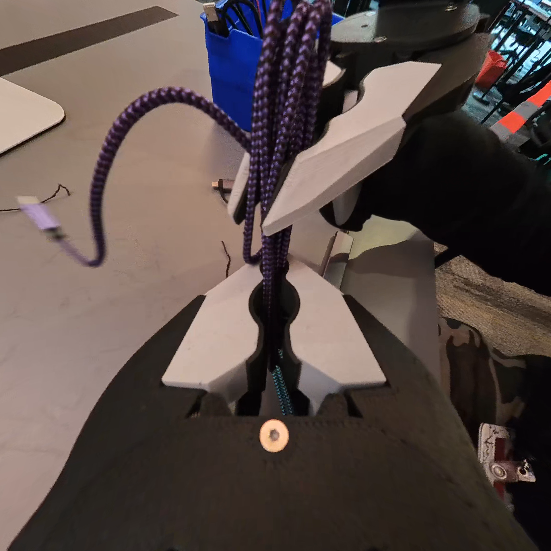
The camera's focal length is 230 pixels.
- How far off is the loose grey plug at column 224, row 183 from the lilac plug at column 38, row 214 (cm)? A rough figure will do. Leave out the unit.
= 17
- How far off is point column 498, row 449 from point column 432, row 94 (cm)? A rough figure will do. Leave out the unit.
= 28
- How far off is point column 406, row 279 from point column 473, row 78 (cm)? A rough figure will do. Leave out the unit.
= 21
- How far off is point column 249, row 550 from point column 398, row 32 (cm)? A rough figure will do. Leave out the unit.
= 19
- How far is the loose grey plug at column 224, row 183 from where the picture was taken (cm)? A rough figure will do. Leave out the unit.
= 26
- Determine whether point column 473, row 78 or the lilac plug at column 38, row 214 is closer to the camera.
= point column 473, row 78
- Give the depth of point column 498, row 449 relative to the camera. I need it in cm. A rough figure will do. Leave out the unit.
= 20
- point column 406, row 279 further from lens than point column 249, row 550
True or false?
= True.
